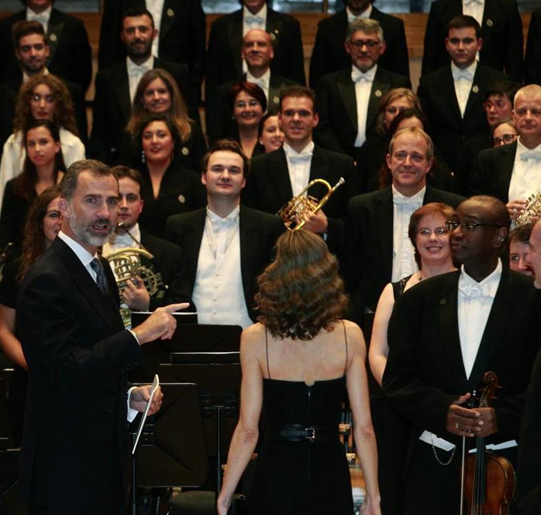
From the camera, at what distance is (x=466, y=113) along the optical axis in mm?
15493

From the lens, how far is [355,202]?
11.8 m

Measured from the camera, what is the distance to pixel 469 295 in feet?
28.2

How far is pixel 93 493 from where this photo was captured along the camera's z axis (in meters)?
7.22

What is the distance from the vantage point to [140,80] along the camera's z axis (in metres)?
14.6

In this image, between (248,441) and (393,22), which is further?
(393,22)

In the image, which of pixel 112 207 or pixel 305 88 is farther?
pixel 305 88

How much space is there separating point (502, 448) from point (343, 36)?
8853mm

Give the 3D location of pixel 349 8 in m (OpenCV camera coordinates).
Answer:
(0.62, -1.95, 17.19)

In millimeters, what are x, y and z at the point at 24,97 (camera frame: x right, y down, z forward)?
(-1632, -1063, 14590)

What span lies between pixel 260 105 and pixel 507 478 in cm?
700

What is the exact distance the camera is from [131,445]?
8.94 meters

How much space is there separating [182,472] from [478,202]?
5.61 feet

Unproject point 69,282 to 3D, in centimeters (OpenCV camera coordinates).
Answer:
(-66, 8, 725)

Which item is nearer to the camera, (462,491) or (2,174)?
(462,491)

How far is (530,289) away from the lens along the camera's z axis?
28.0 ft

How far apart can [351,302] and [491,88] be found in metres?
3.97

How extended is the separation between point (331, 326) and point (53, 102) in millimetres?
7306

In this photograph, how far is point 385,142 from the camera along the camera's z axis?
1374 cm

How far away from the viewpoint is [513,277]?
859 centimetres

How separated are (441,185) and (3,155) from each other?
3081 mm

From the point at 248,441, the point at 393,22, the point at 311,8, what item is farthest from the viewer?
the point at 311,8

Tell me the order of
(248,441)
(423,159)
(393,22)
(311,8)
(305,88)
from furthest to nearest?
(311,8) → (393,22) → (305,88) → (423,159) → (248,441)
